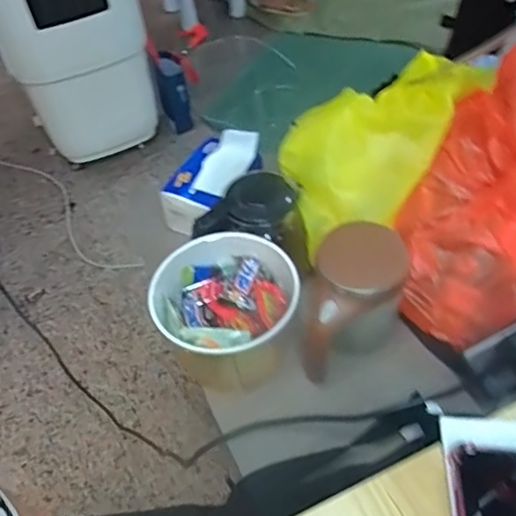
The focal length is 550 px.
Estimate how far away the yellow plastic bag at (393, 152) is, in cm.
65.7
